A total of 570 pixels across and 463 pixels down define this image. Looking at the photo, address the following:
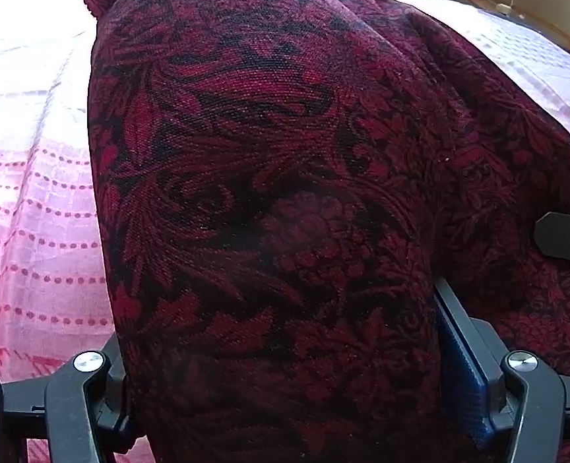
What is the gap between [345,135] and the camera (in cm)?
8.9

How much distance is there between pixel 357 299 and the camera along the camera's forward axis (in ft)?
0.27

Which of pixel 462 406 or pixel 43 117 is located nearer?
pixel 462 406

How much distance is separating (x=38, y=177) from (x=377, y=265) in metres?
0.20

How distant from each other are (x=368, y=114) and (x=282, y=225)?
0.04 metres

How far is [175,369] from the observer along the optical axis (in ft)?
0.25

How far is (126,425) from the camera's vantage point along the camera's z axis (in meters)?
0.07

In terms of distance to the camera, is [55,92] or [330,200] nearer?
[330,200]

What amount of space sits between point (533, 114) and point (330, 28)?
114 mm

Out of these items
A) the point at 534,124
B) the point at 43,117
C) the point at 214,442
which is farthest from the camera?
the point at 43,117

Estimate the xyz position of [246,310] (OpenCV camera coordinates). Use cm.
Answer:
(-0.8, 1.6, 7.9)

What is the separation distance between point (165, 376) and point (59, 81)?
0.925 feet

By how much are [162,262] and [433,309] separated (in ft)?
0.21

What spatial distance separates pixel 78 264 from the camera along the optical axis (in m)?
0.17

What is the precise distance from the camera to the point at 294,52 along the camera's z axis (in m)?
0.09

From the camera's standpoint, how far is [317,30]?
94 millimetres

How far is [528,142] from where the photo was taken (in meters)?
0.15

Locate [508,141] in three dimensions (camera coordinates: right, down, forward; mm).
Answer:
(96, -36, 152)

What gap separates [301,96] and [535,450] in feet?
0.28

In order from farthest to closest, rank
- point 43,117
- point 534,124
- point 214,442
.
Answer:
point 43,117 > point 534,124 > point 214,442

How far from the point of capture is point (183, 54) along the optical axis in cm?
8.5

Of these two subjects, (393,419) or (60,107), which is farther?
(60,107)

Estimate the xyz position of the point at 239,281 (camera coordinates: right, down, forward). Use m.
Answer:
(-0.009, 0.010, 0.079)
